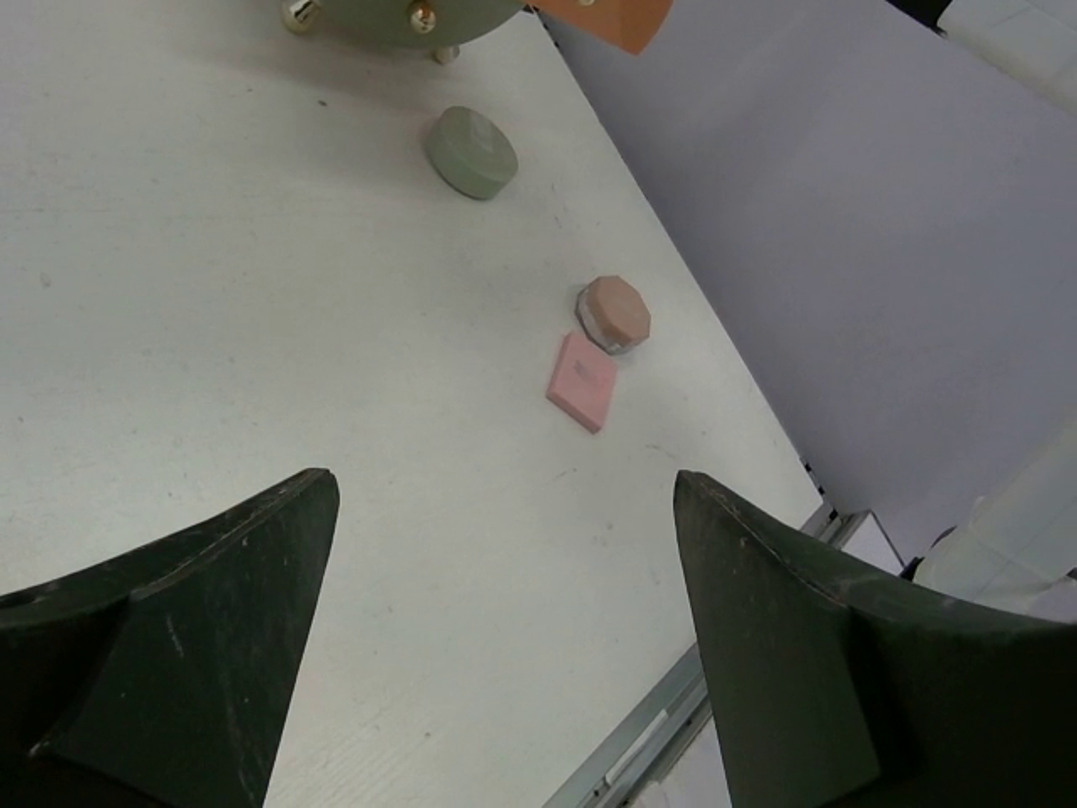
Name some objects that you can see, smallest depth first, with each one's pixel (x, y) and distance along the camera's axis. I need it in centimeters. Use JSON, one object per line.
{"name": "pink rectangular block", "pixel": [583, 381], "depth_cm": 52.6}
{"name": "green round container", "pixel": [468, 150], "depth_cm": 52.8}

